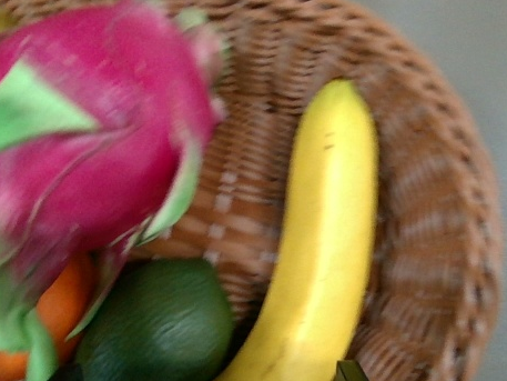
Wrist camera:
Quick one: down or up in the image to get the gripper clear of the basket @ (296, 36)? down
In the picture, does the basket @ (296, 36) sit to the left or to the right of the jaws of the gripper? right
So if the arm pushes the gripper 10 centimeters forward, do the fingertips end up past the basket @ (296, 36) or not? Write 1 for yes and 0 for no. 1
